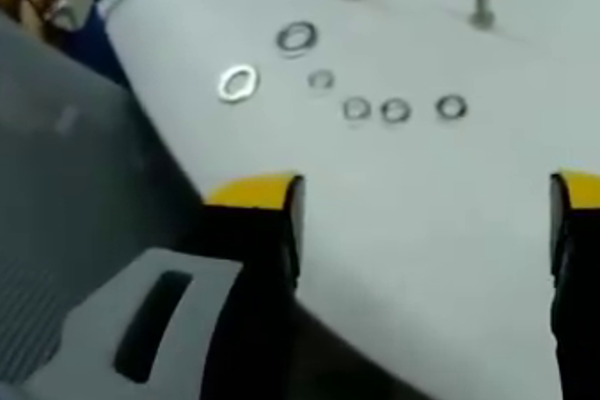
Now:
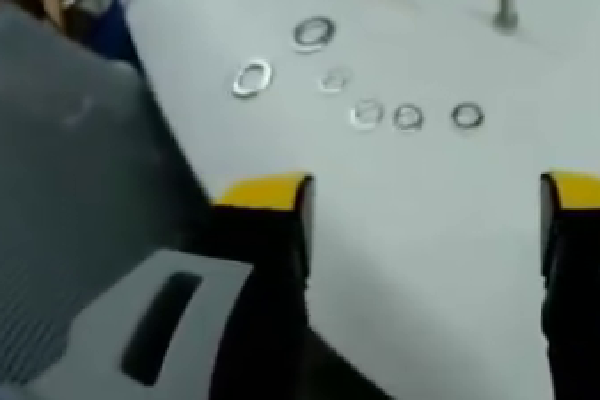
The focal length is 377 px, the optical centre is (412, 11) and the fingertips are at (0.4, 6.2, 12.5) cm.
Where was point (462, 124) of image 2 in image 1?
[447, 115]
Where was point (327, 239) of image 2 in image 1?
[317, 236]
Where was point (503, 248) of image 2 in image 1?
[492, 241]
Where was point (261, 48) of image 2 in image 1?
[246, 55]
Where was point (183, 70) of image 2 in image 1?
[168, 78]
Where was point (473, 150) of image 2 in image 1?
[458, 141]
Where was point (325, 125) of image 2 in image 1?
[313, 125]
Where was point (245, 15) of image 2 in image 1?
[227, 23]
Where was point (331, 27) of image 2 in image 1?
[313, 32]
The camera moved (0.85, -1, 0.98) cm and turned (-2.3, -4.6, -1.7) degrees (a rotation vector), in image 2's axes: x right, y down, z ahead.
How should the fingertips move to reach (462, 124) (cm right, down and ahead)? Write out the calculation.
Same point in image 1: (447, 115)
Lens distortion: small
Without the rotation = (447, 115) rotated by (2.3, 4.6, 1.7) degrees = (474, 101)
Parallax in y = 101 - 124 = -23 px
Pixels from centre = 101 - 11 = 90 px
Depth = (focal length * move down - pixels from centre * move ahead) / parallax = (377 * (-1) - 90 * 0.98) / (-23) = (-377 - 88.2) / (-23) = -465.2 / (-23) = 20.2 cm
Right of the camera ~ 2.7 cm
Down from the camera ~ 6.3 cm
From the fingertips = (right, down, depth) - fingertips = (2.7, 6.3, 20.2) - (0.4, 6.2, 12.5) = (2.3, 0.1, 7.7) cm
Would the fingertips close on that exact spot? no
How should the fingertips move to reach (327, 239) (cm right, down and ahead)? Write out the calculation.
Same point in image 1: (317, 236)
Lens distortion: too large to triangulate
Estimated depth ~ 16.7 cm
Right of the camera ~ -4.4 cm
Down from the camera ~ 11.8 cm
From the fingertips = (right, down, depth) - fingertips = (-4.4, 11.8, 16.7) - (0.4, 6.2, 12.5) = (-4.8, 5.6, 4.2) cm
Would the fingertips close on that exact spot? no
